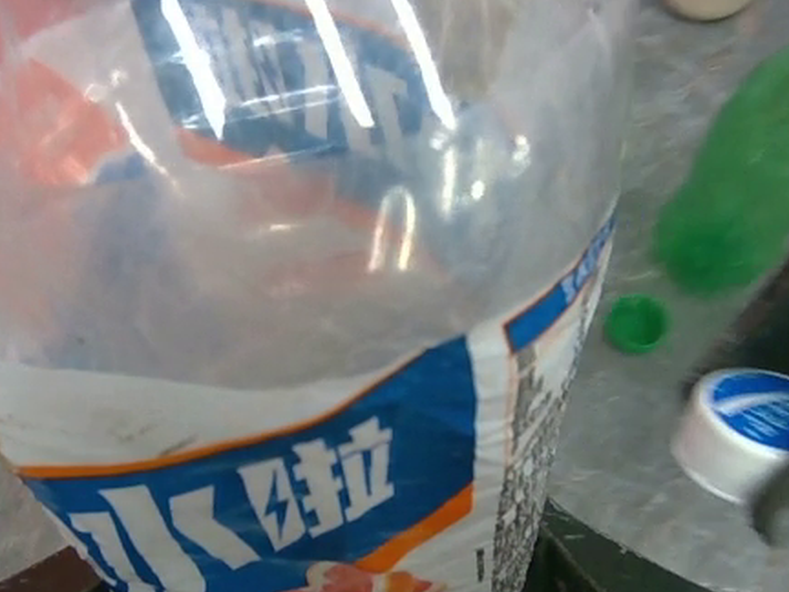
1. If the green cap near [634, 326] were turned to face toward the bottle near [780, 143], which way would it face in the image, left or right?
right
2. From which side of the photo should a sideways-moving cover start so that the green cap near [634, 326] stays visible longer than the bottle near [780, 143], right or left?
right
